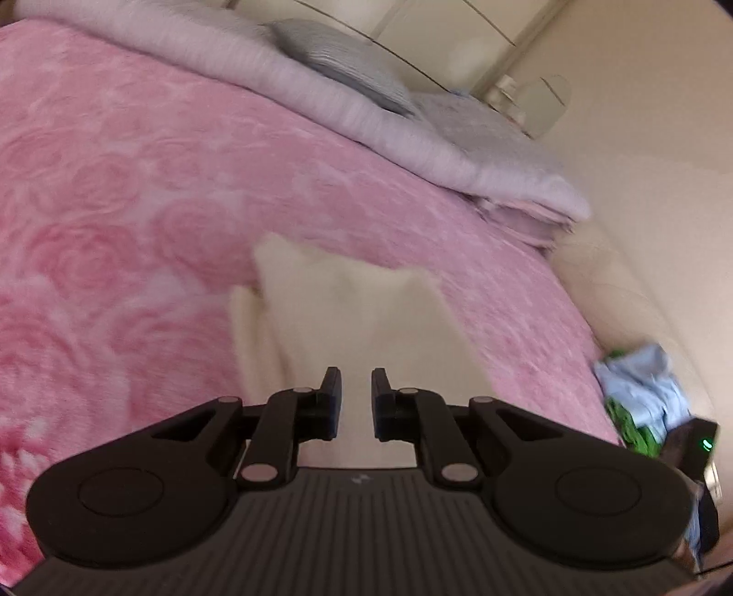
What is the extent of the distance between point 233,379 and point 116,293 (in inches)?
4.57

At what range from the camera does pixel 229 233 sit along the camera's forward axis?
13.66 inches

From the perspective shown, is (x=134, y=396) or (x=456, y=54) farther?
(x=456, y=54)

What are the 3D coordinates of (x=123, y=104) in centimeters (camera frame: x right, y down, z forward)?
(-36.7, -29.2, 37.7)

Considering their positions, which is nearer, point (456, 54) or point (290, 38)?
point (290, 38)

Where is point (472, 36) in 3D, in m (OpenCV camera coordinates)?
(0.767, -1.727, 1.749)

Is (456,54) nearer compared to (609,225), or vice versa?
(609,225)

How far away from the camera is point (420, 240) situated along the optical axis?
25.16 inches

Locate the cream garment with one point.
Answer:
(367, 317)

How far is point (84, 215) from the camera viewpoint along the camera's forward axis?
237mm

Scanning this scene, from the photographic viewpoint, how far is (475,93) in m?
2.076

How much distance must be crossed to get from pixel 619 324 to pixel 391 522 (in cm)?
121.9

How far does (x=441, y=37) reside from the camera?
175.2 cm

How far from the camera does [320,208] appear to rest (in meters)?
0.503

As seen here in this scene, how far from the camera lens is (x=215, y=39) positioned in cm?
54.1

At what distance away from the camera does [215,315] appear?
266 mm

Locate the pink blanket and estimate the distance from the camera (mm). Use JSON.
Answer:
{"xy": [138, 184], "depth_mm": 309}

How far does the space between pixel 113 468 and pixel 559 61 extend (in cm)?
249.7

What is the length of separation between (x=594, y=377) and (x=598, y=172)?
1107 millimetres
